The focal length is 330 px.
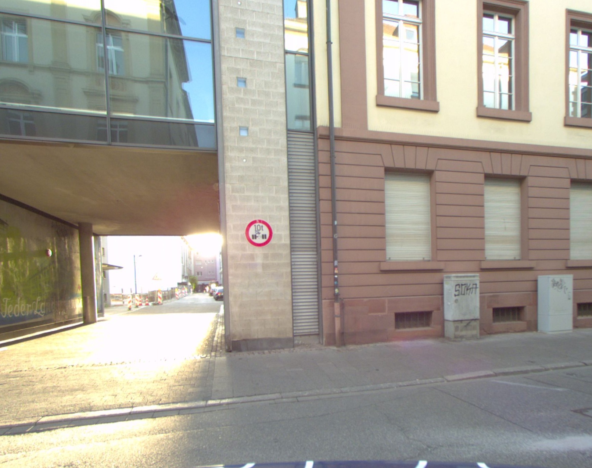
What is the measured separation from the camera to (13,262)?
10591 millimetres

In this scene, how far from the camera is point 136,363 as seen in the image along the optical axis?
6.65 meters

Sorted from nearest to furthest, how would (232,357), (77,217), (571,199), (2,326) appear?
(232,357) < (571,199) < (2,326) < (77,217)

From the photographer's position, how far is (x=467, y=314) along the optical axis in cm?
735

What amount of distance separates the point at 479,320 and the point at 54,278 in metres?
14.5

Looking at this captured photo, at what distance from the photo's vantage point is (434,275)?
7.72 m

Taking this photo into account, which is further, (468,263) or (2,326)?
(2,326)

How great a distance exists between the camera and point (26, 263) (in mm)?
11264

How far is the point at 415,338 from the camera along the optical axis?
7.32m

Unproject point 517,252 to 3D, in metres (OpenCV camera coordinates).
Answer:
(5.79, 0.47, 8.53)

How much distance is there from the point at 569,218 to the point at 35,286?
1640 cm

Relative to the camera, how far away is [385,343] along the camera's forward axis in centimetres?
721

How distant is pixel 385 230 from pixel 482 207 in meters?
2.54

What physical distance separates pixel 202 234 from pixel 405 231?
12.5 meters

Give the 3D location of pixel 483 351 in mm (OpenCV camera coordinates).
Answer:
(4089, 2525, 6781)

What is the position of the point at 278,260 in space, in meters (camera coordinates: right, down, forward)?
(-0.35, 0.58, 7.10)

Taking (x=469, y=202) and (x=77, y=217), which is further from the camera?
(x=77, y=217)

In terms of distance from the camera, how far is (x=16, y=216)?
11088 mm

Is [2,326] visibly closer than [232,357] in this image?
No

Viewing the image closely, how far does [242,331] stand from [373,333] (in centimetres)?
289

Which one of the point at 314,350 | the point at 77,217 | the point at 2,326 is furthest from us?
the point at 77,217

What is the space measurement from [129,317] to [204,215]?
8867 mm

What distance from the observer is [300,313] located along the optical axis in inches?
285
